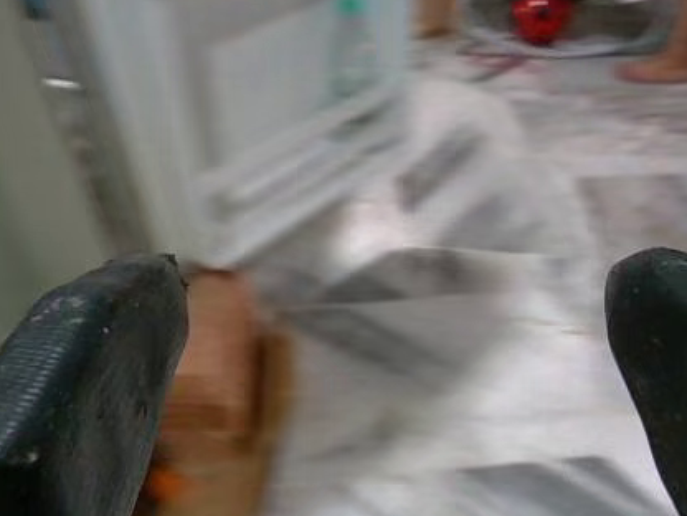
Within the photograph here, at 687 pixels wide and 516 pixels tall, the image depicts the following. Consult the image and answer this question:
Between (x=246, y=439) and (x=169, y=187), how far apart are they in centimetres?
37.2

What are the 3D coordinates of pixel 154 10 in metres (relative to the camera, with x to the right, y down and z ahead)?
(-0.170, -0.222, 0.601)

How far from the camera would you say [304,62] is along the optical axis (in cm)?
86.0

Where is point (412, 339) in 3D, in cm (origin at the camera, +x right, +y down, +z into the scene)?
(10.9, 13.0, 107.0)

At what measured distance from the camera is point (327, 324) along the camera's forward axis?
1098 millimetres

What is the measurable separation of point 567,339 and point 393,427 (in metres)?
0.32

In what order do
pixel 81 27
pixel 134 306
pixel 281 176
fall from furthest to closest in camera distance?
pixel 281 176 > pixel 81 27 > pixel 134 306

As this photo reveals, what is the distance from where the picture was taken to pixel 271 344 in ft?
3.40

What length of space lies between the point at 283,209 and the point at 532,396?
45.9 cm

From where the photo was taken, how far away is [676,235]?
1.25 meters

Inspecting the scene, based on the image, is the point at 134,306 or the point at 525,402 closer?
the point at 134,306

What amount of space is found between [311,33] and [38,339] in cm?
82.9

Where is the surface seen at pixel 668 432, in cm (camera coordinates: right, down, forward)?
(4.1, 2.2, 8.5)

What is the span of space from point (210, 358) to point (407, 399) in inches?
12.60

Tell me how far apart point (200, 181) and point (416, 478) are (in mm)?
483

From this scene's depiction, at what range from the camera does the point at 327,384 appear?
101.1 cm

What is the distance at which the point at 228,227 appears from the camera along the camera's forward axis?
2.732ft

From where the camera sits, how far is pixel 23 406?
61 millimetres

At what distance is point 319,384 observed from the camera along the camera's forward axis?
1.01m

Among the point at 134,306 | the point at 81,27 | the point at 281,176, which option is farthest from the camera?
the point at 281,176

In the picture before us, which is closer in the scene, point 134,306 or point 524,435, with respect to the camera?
point 134,306

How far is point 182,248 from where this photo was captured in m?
0.79

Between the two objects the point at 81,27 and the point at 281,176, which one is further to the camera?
the point at 281,176
